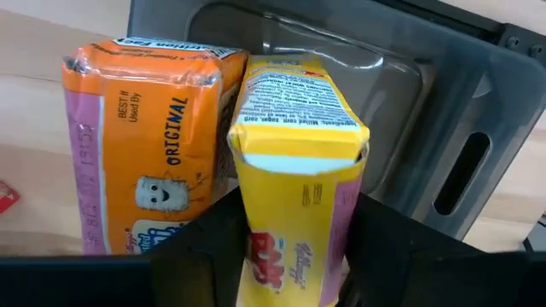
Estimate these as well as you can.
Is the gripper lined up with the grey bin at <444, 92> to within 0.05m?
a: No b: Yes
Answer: a
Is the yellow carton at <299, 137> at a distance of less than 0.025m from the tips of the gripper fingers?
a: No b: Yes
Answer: a
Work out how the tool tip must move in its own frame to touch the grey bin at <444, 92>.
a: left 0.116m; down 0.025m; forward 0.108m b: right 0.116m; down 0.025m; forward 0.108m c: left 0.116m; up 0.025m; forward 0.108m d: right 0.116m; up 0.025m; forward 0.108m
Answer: d
